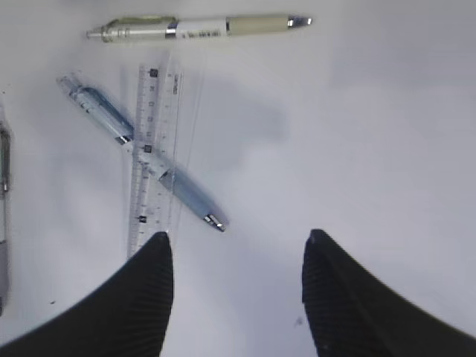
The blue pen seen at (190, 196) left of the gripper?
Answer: yes
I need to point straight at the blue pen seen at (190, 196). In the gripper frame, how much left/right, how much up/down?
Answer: 2.8 centimeters to the left / 4.8 centimeters down
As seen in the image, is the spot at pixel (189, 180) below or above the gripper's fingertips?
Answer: above
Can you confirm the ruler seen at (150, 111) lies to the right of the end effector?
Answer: no
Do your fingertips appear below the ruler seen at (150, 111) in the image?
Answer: yes
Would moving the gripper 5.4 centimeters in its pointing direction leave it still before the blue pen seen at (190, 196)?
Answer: yes
